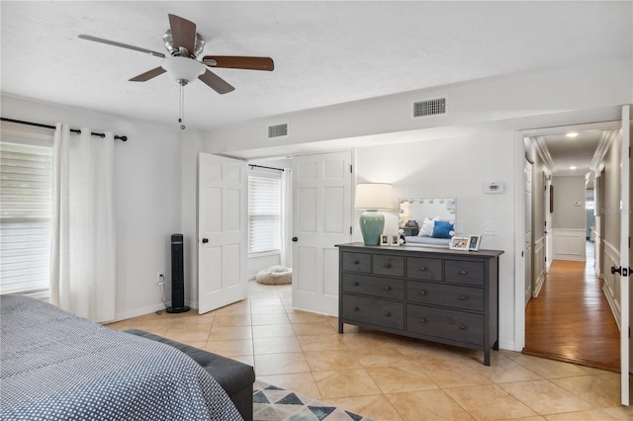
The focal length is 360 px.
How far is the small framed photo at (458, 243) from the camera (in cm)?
350.4
